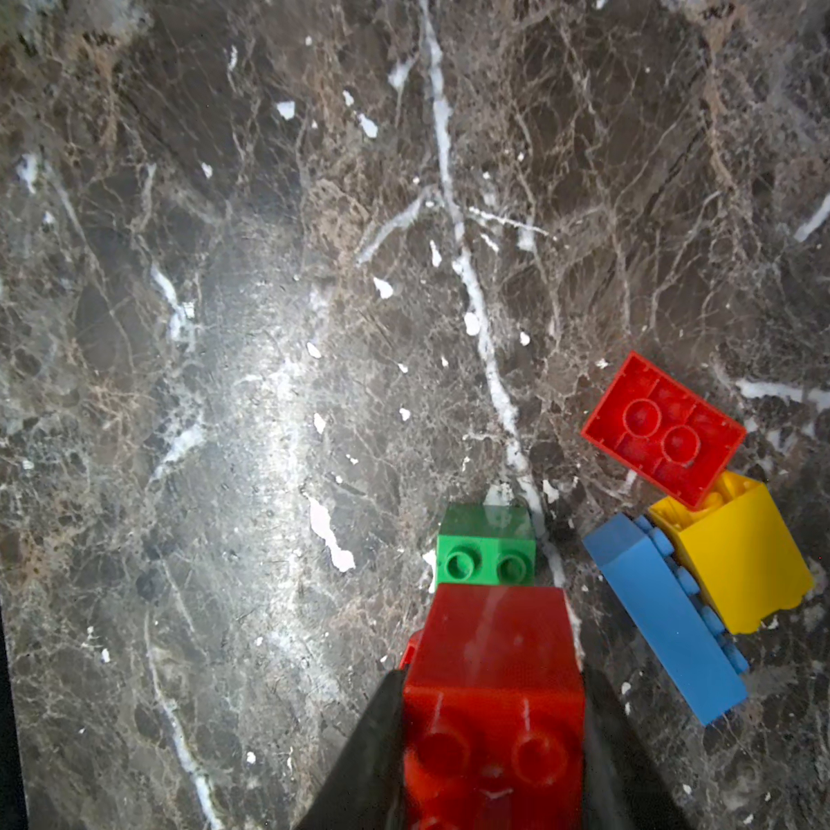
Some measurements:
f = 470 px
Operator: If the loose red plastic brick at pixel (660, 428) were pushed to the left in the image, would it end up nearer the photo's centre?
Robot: yes
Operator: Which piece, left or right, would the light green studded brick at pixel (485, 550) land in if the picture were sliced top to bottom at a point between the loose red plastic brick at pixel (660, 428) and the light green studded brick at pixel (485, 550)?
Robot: left
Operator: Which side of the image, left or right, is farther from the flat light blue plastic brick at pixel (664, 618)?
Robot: left
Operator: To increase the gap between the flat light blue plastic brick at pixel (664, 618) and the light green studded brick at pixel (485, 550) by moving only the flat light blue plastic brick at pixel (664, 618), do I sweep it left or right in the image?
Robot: right
